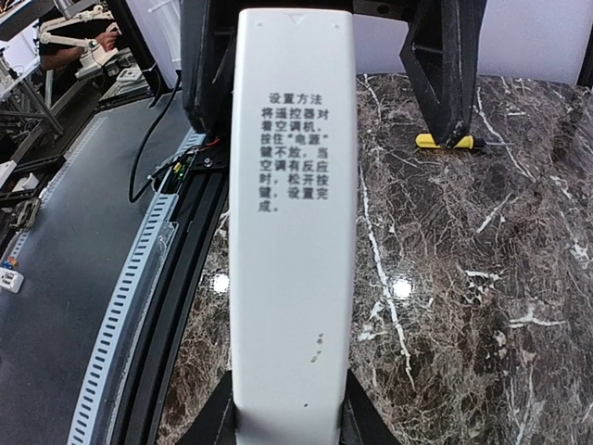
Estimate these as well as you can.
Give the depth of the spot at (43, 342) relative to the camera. roughly 350 millimetres
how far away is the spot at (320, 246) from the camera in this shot roughly 69 millimetres
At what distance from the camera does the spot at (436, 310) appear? roughly 280 millimetres
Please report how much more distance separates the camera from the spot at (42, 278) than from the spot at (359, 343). roughly 144 millimetres
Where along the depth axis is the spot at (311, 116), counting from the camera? roughly 67 millimetres
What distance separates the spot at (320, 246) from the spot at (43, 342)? roughly 493 millimetres
